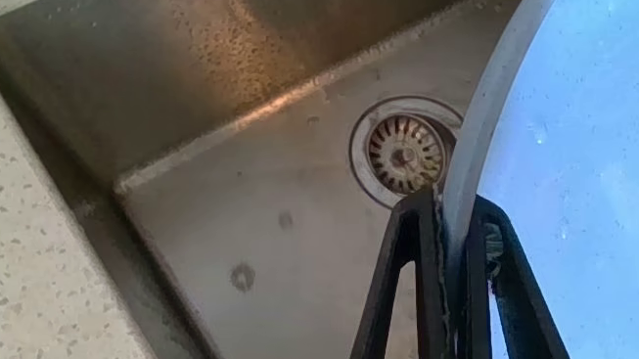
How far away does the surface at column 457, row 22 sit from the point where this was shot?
643 mm.
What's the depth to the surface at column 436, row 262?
108 mm.
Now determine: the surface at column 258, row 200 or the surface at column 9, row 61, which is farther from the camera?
The surface at column 258, row 200.
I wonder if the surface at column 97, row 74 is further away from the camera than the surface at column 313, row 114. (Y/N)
N.
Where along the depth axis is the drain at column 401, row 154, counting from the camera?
575 mm.
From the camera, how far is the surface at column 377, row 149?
576 mm.
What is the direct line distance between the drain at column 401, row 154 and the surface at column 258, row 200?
133 mm.
